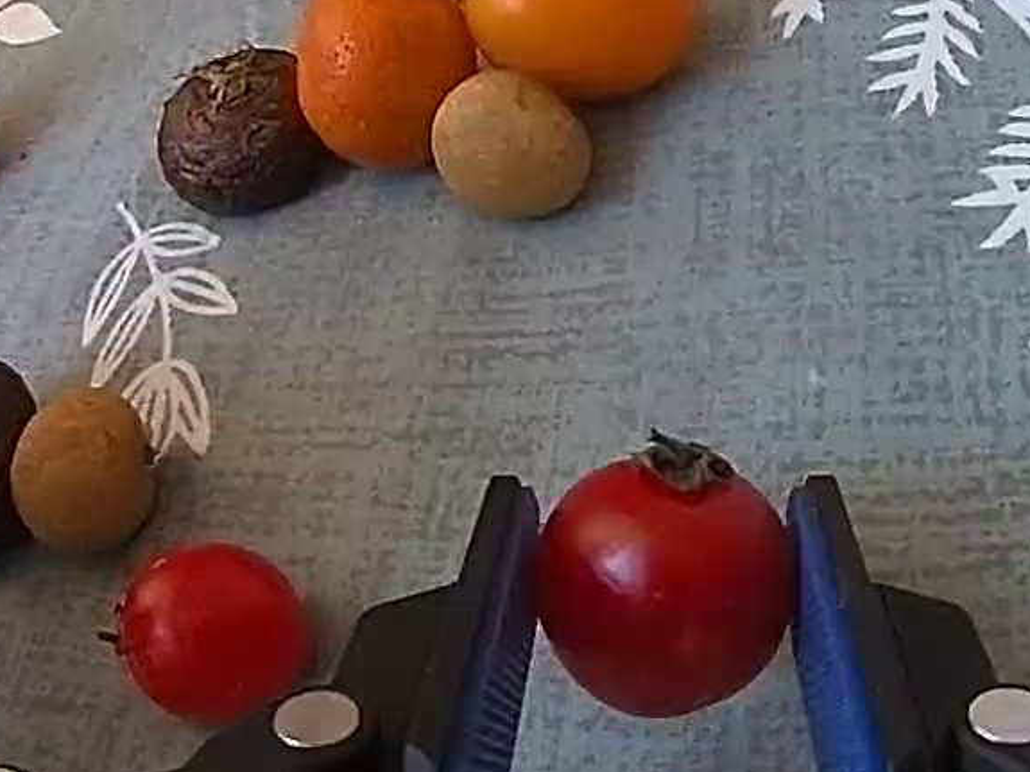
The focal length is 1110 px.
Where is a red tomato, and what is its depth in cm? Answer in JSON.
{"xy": [660, 563], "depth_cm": 10.8}
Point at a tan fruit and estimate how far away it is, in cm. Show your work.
Position in the image: (509, 142)
Opposite edges: (449, 93), (569, 203)
Apparent span = √((569 − 449)² + (203 − 93)²) = 163 px
Real span ≈ 2.9 cm
Depth = focal length × real span / apparent span = 1110 × 2.9 / 163 = 19.7 cm
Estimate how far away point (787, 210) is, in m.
0.186
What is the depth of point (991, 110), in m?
0.190
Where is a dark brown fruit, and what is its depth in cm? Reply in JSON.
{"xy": [231, 135], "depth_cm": 20.9}
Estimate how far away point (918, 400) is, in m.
0.157
